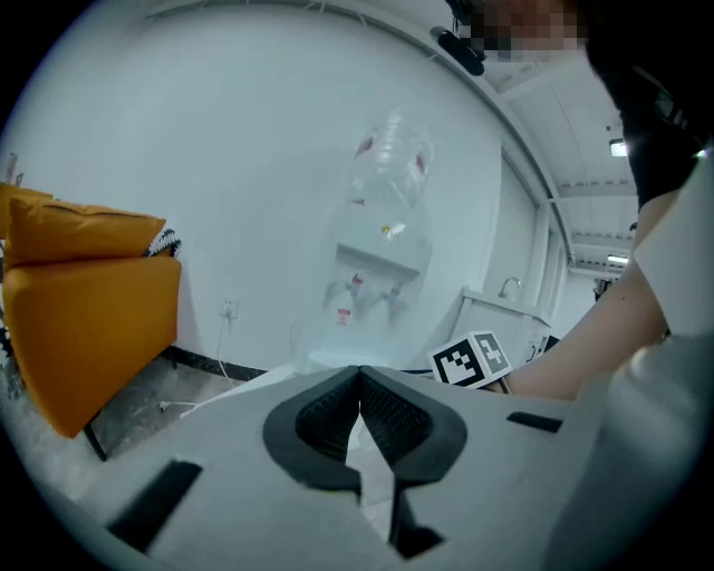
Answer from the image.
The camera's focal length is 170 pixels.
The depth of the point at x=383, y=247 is 16.2in.
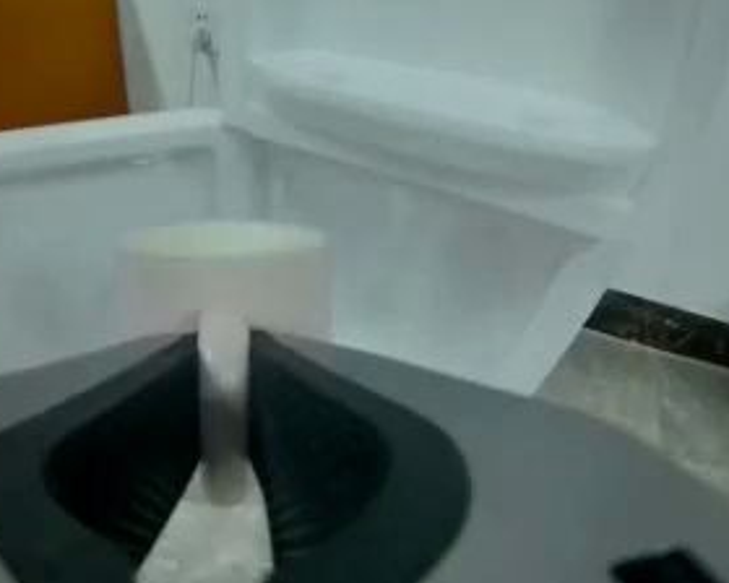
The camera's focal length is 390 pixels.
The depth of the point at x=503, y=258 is 12.2in.
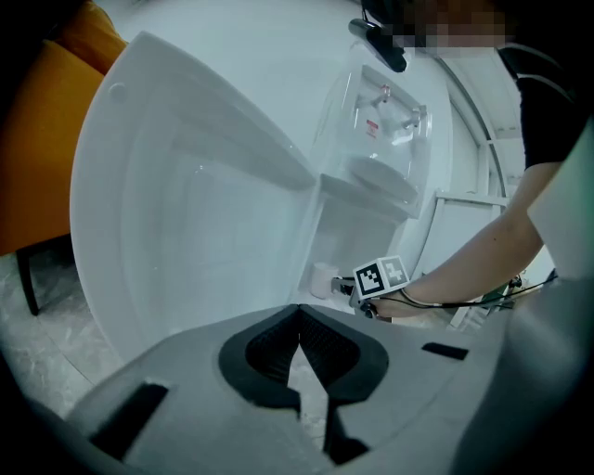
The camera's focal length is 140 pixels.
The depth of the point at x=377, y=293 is 8.7in.
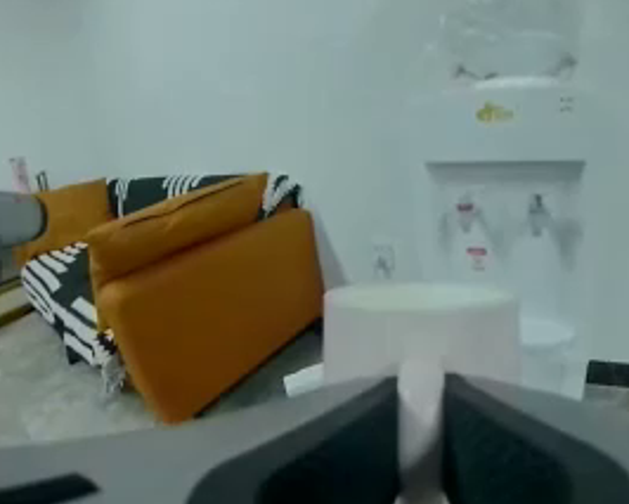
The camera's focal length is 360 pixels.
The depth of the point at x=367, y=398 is 4.1in.
